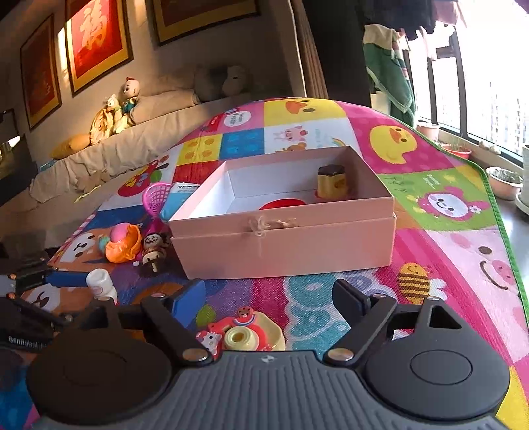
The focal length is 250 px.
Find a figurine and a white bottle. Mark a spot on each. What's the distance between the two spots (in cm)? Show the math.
Figurine: at (333, 187), depth ≈ 32.4 cm
White bottle: at (98, 279), depth ≈ 19.4 cm
Gap across the image ≈ 27.4 cm
Depth gap = 32.4 - 19.4 = 13.0 cm
Distance = √(gap across the image² + depth gap²) = √(27.4² + 13.0²) = 30.3 cm
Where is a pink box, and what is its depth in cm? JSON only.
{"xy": [346, 235], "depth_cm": 19.4}
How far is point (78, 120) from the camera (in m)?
1.47
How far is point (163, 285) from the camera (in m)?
0.24
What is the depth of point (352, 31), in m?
0.86
